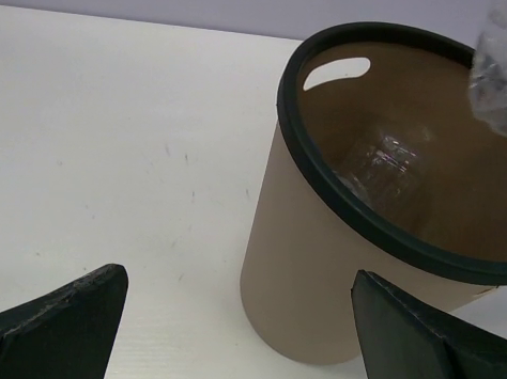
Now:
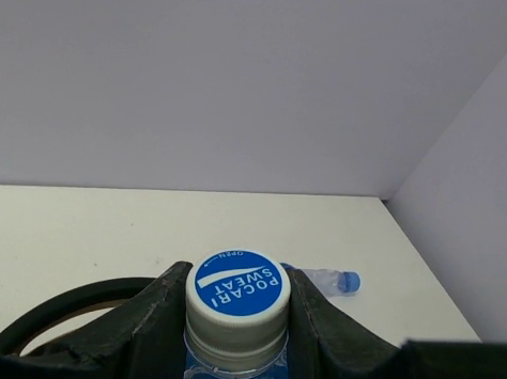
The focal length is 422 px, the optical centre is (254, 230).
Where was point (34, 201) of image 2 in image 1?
[268, 49]
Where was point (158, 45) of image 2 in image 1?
out of view
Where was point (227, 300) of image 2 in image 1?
moved
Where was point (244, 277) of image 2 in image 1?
moved
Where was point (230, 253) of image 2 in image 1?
moved
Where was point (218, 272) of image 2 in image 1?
moved
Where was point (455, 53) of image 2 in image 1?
out of view
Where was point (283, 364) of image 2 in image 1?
moved
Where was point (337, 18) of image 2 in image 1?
out of view
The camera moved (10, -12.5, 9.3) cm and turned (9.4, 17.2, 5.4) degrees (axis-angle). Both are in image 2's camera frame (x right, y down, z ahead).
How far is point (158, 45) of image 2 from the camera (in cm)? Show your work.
Match in image 1: out of view, so can't triangulate
Depth by eye: about 50.6 cm
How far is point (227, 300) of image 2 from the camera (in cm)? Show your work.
Match in image 1: it moved, so can't triangulate
Depth by eye: about 11.2 cm
